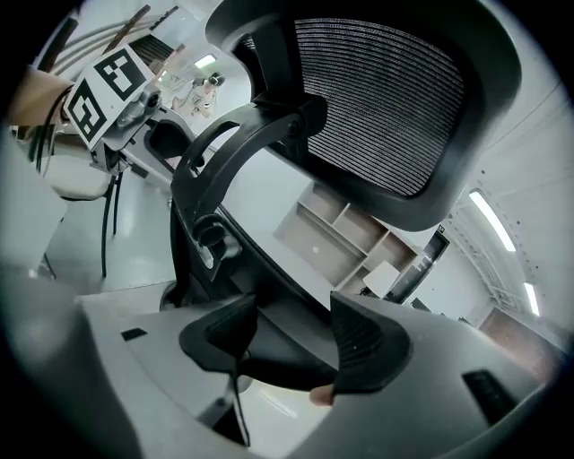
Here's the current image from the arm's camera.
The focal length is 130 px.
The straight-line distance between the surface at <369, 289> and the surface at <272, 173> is 112.1 centimeters.
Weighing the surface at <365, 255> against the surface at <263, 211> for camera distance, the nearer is the surface at <365, 255>.
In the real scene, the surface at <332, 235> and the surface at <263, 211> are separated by 60.1 centimeters, point to point.
